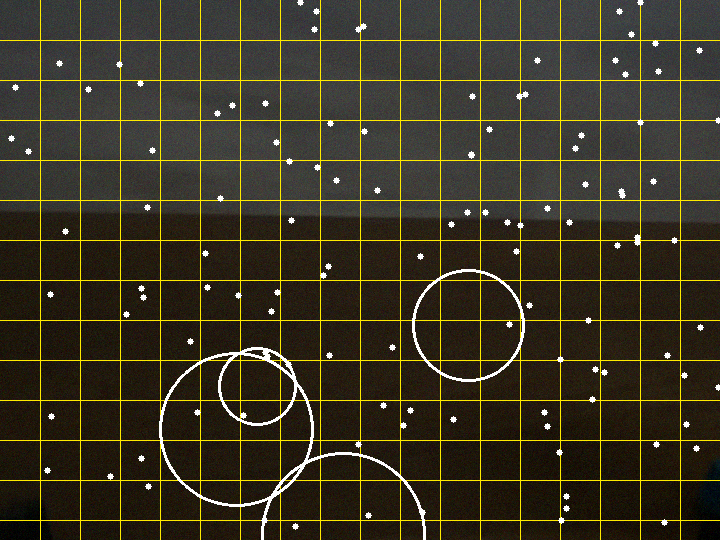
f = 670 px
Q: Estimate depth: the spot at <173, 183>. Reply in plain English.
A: About 60.9 cm.
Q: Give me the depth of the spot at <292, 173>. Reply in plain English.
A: Around 61.9 cm.
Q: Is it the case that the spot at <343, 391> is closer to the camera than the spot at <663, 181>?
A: Yes.
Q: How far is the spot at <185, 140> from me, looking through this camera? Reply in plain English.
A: I'd estimate 59.2 cm.
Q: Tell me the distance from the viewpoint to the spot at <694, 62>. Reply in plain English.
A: 60.9 cm from the camera.
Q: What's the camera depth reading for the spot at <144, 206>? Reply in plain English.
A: The spot at <144, 206> sits about 61.5 cm away.
